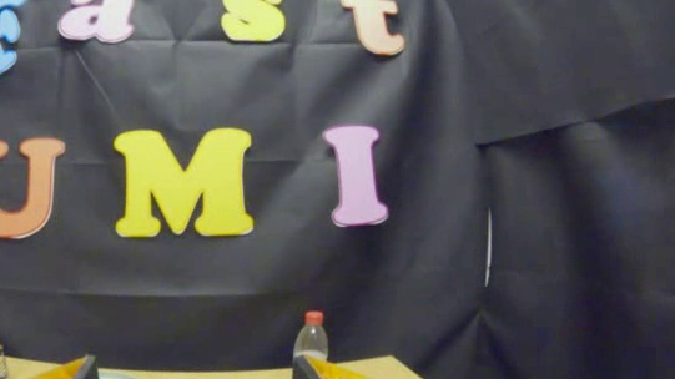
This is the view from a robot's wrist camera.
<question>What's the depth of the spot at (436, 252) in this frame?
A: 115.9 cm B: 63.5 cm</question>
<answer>A</answer>
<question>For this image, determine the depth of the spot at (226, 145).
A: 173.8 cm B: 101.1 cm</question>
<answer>B</answer>
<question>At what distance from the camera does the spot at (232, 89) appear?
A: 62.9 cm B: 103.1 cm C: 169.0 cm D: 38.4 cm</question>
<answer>B</answer>
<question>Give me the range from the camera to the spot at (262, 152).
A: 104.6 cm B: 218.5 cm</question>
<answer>A</answer>
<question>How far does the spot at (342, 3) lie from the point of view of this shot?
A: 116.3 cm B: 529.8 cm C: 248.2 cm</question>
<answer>A</answer>
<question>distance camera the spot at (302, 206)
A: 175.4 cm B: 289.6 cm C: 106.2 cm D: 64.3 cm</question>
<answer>C</answer>
